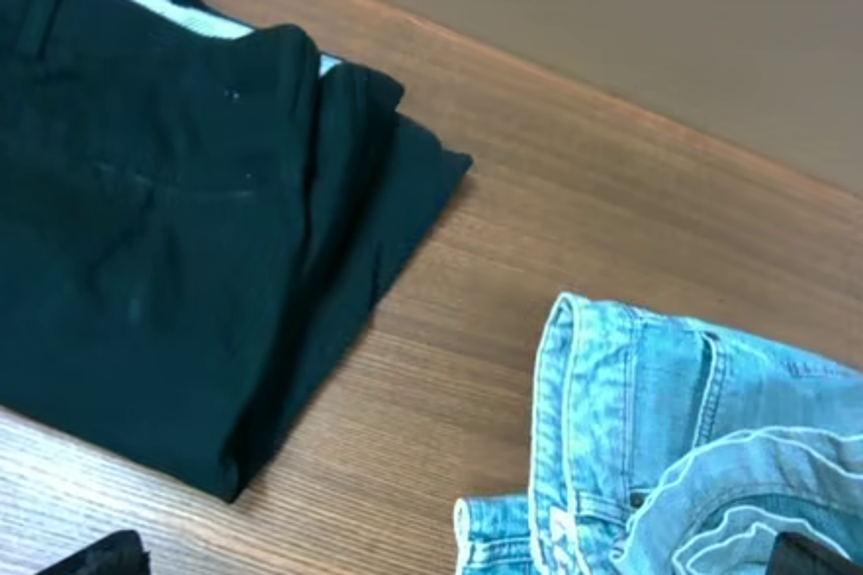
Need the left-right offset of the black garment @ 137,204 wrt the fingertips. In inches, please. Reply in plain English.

The off-center distance of the black garment @ 137,204 from the gripper centerline is 6.5in to the left.

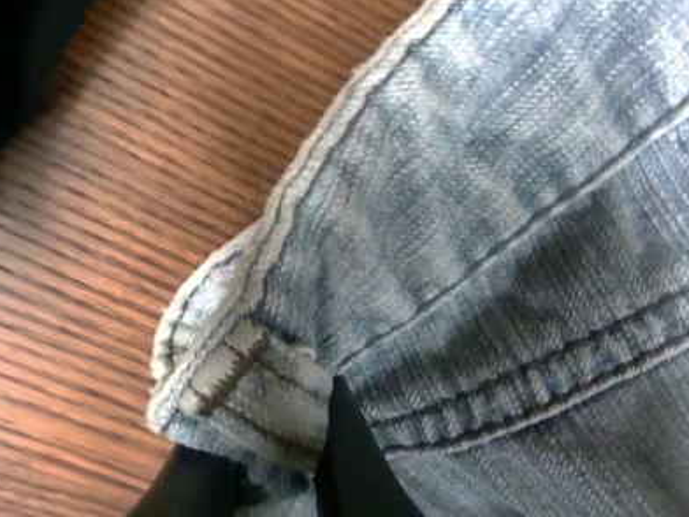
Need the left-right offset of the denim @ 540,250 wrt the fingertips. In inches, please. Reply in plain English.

The off-center distance of the denim @ 540,250 from the gripper centerline is 1.8in to the right.

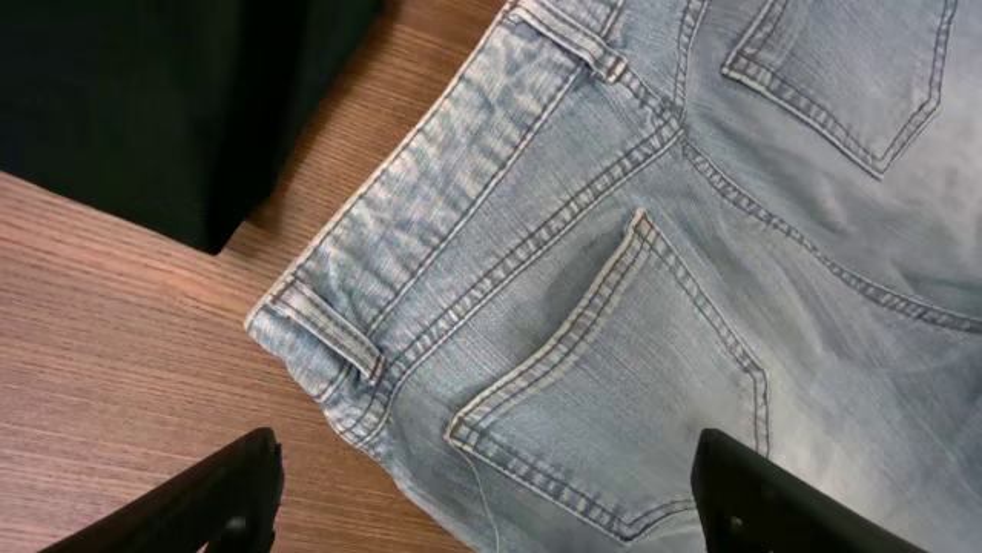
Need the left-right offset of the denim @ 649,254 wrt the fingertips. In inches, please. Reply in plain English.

The off-center distance of the denim @ 649,254 from the gripper centerline is 2.9in to the right.

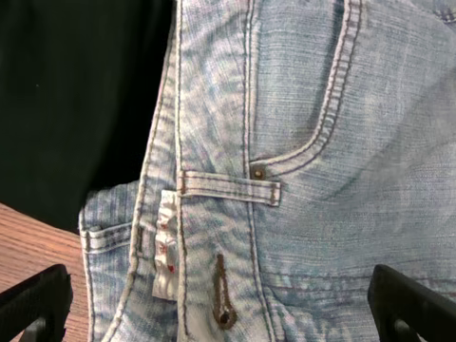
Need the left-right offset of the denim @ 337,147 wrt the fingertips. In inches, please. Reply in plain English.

The off-center distance of the denim @ 337,147 from the gripper centerline is 2.5in to the right.

